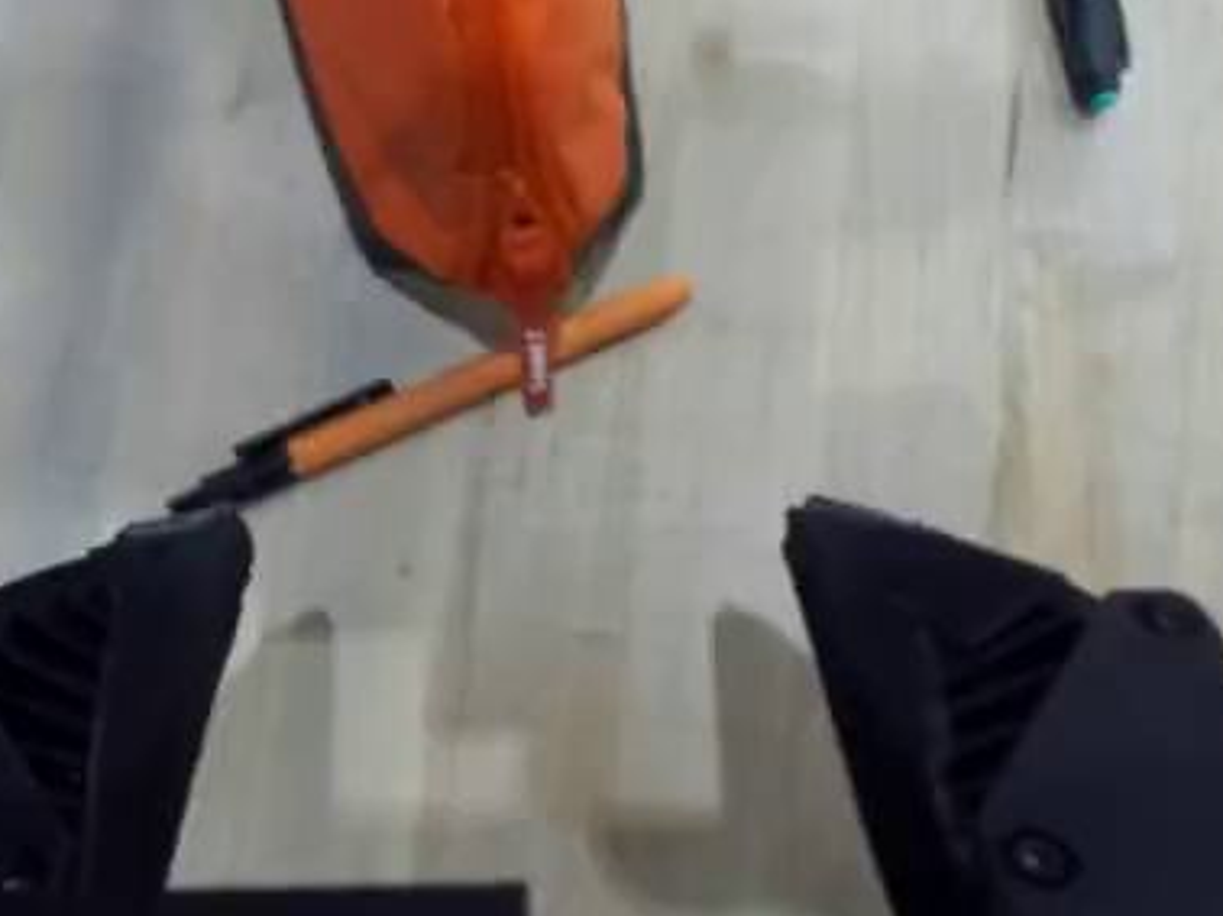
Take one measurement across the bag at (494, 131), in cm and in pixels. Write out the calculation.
Physical size ≈ 7.5 cm
Edge pixels: (331, 161), (633, 106)
Size in pixels = √((633 − 331)² + (161 − 106)²) = 307 px
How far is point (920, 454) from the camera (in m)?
0.309
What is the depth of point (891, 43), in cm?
32.7
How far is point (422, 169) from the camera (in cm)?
26.3
